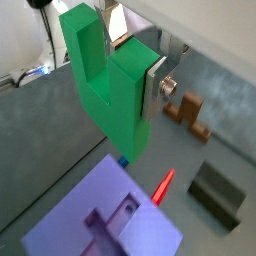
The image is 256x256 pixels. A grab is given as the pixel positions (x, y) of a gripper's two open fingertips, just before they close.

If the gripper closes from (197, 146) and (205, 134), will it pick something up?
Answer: No

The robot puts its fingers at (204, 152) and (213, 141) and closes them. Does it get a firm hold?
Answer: No

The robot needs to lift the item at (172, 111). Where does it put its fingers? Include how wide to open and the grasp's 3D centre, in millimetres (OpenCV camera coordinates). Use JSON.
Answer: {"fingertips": [[178, 99], [203, 114]], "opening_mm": 90, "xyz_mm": [227, -59, 541]}

